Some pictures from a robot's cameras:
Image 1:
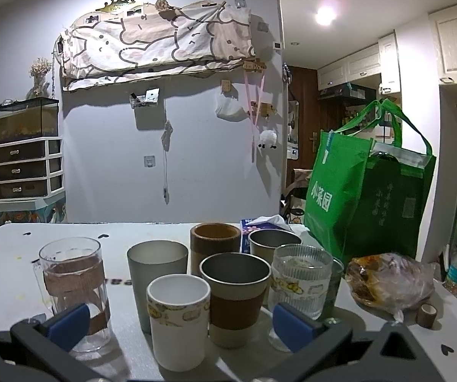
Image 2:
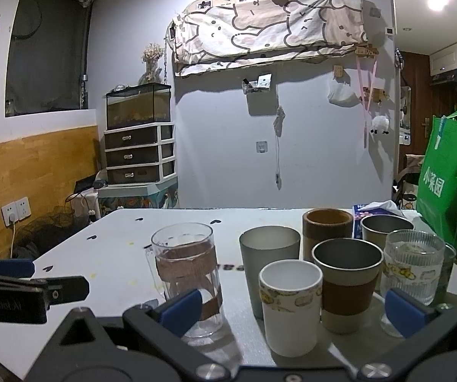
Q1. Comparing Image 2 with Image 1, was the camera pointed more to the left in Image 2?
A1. yes

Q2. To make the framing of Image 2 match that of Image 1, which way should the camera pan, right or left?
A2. right

